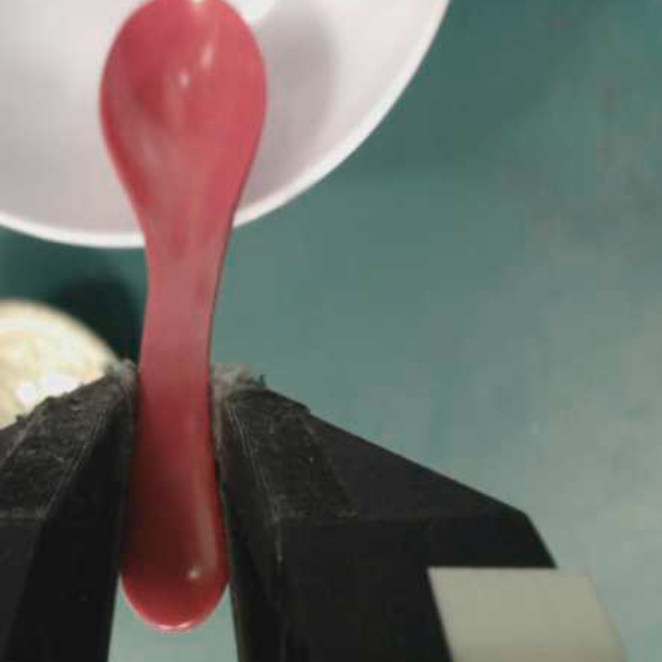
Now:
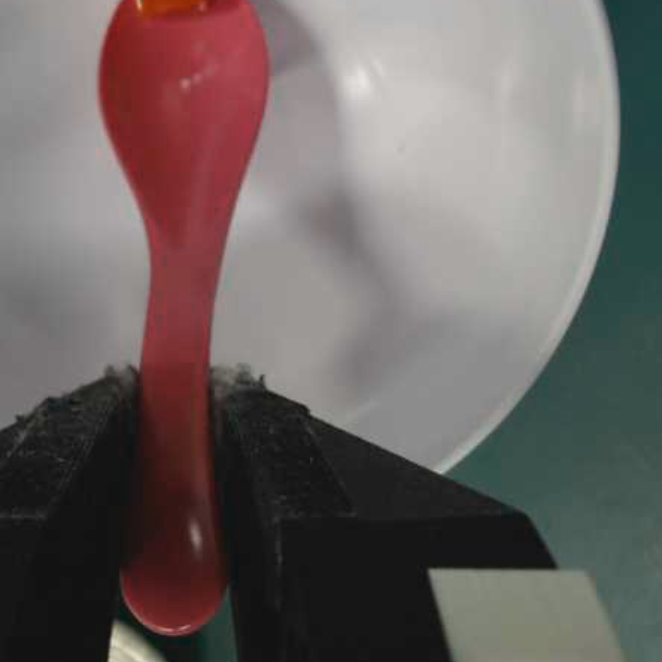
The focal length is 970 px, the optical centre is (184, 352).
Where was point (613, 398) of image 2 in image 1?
[503, 78]
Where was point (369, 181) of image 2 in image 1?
out of view
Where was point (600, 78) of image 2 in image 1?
out of view
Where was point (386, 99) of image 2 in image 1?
out of view
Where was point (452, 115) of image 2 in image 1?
out of view
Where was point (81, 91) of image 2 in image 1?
out of view
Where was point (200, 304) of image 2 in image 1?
moved
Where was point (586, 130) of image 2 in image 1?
out of view
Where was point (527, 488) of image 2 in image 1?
[428, 171]
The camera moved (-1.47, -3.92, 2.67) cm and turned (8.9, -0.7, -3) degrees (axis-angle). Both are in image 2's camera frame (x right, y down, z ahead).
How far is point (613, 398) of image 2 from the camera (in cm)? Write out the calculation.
Match in image 1: (503, 78)
Lens distortion: small
Corrected for the turn = (503, 78) rotated by (-8.9, 0.7, 3) degrees = (516, 251)
Shift in y = 251 - 398 = -147 px
Pixels from centre = 251 - 352 = -101 px
Depth = (focal length * move down - pixels from centre * move ahead) / shift = (970 * (-3.92) - (-101) * 2.67) / (-147) = (-3802.4 - (-269.67)) / (-147) = -3532.73 / (-147) = 24.0 cm
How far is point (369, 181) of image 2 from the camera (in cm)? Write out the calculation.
Match in image 1: out of view, so can't triangulate
Depth: about 22.8 cm
